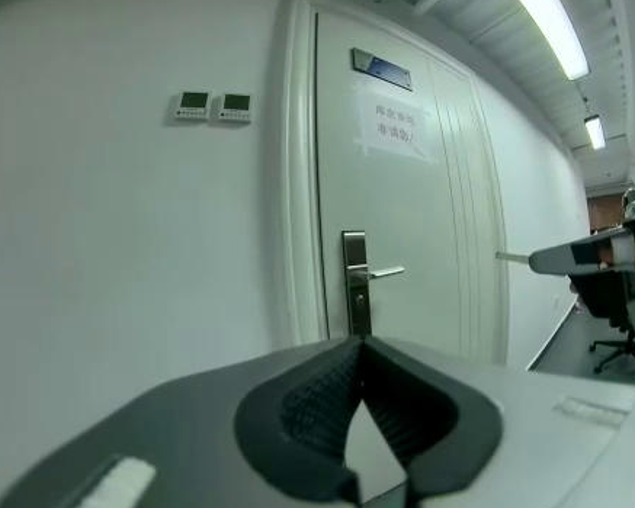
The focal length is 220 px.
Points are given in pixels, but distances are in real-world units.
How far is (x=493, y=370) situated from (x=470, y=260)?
2.995 ft

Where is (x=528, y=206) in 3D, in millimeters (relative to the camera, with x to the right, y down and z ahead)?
(1360, -293, 1006)

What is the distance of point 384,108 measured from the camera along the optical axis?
25.36 inches

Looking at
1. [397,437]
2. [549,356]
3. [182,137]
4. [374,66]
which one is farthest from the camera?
[549,356]

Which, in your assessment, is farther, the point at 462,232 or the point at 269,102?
the point at 462,232

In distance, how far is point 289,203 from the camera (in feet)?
1.763

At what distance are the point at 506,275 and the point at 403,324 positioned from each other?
0.686 metres

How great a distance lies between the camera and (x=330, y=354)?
3.57 inches

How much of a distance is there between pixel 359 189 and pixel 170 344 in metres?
0.630

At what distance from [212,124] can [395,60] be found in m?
0.763

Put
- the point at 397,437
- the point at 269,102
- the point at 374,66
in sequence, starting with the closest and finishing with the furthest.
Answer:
the point at 397,437 → the point at 269,102 → the point at 374,66

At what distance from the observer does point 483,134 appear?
32.61 inches

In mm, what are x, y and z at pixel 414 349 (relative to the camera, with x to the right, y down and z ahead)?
(41, 43, 87)

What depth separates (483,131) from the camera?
2.715 ft

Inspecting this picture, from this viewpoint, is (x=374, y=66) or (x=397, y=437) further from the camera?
(x=374, y=66)

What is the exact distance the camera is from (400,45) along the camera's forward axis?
0.679 meters

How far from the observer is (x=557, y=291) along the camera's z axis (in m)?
1.224

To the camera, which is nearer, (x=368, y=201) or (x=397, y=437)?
(x=397, y=437)

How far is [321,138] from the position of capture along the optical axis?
0.579 meters

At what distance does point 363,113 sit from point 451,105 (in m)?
0.544

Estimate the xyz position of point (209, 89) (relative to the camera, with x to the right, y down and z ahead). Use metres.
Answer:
(-0.304, -0.422, 0.480)

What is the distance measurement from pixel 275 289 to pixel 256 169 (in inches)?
11.81

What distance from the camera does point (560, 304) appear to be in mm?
1262
